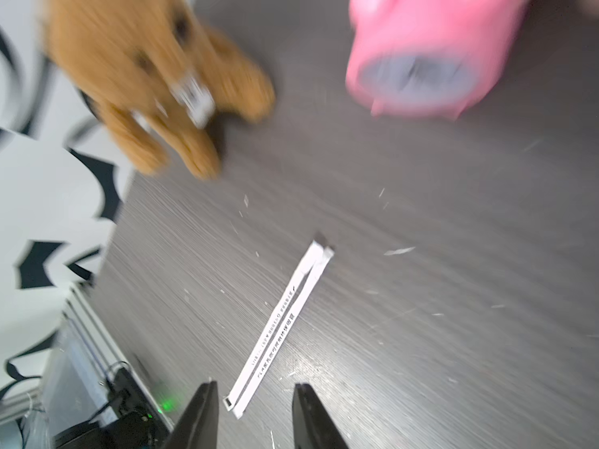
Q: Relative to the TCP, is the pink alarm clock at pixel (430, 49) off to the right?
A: Yes
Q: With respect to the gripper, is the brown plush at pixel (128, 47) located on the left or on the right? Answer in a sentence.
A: Horizontally, the brown plush at pixel (128, 47) is offset from the gripper to the left.
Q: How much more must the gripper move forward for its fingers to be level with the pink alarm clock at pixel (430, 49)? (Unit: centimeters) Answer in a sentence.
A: The forward offset of the pink alarm clock at pixel (430, 49) from the gripper's fingertips along the tool axis is 14 cm.
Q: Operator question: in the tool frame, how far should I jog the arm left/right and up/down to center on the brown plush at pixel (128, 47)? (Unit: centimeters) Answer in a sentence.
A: In the gripper's own frame, pointing the fingers straight at the brown plush at pixel (128, 47) calls for a shift of 10 cm left and 12 cm up.
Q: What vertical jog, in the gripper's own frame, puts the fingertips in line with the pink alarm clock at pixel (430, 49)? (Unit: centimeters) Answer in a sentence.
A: The TCP, moving up or down in gripper coordinates to center on the pink alarm clock at pixel (430, 49), needs to go 11 cm up.
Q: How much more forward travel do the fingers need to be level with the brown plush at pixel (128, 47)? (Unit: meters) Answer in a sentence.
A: The along-axis distance from the fingertips to the brown plush at pixel (128, 47) works out to 0.18 m.
